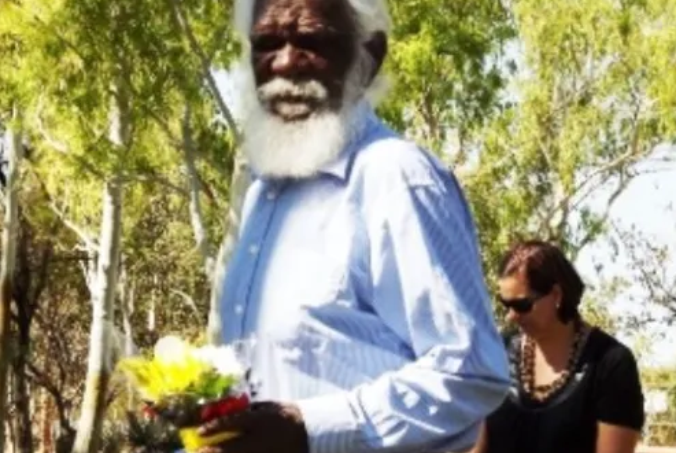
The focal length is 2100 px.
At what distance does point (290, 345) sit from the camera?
2.35m

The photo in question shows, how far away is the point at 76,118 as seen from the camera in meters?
24.7

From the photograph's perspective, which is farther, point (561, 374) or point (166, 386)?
point (561, 374)

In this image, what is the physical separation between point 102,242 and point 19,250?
12.7m

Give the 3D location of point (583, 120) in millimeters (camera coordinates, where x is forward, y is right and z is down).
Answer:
(40066, 4678, -2026)

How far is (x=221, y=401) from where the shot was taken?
2.29m

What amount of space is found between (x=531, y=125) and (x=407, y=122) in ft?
28.9

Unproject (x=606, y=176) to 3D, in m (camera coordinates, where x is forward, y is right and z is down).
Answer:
(40.99, 5.24, -0.98)

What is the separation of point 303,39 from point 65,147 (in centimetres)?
2647

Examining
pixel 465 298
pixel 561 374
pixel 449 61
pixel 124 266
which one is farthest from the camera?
pixel 124 266

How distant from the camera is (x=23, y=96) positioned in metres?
25.4

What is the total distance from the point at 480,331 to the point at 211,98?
21832mm

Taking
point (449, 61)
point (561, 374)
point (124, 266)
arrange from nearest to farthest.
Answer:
point (561, 374) < point (449, 61) < point (124, 266)

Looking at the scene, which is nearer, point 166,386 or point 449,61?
point 166,386

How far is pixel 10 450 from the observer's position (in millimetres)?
58536

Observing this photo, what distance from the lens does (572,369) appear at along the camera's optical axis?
465cm

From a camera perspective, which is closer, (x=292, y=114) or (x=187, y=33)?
(x=292, y=114)

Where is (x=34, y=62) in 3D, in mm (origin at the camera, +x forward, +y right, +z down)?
(24409, -3538, -1913)

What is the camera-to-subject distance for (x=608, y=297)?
1803 inches

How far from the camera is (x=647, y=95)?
4025 cm

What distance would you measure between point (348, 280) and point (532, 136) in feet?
125

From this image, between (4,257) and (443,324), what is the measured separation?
30239mm

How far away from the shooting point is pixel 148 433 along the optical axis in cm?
247
